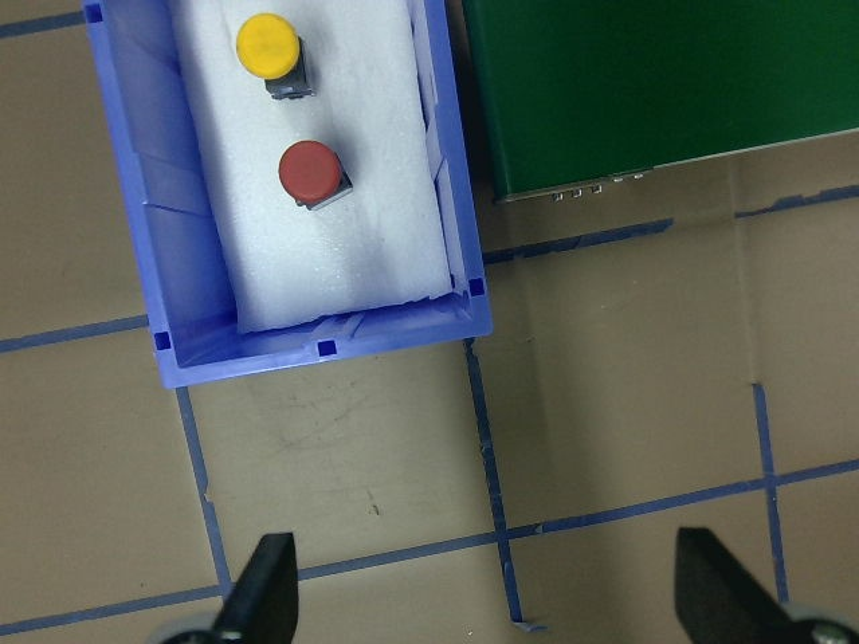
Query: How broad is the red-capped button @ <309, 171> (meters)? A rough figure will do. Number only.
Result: 0.04
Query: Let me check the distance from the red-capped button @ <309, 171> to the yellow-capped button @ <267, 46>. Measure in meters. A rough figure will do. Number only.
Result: 0.08
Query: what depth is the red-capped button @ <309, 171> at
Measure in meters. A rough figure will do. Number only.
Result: 0.39
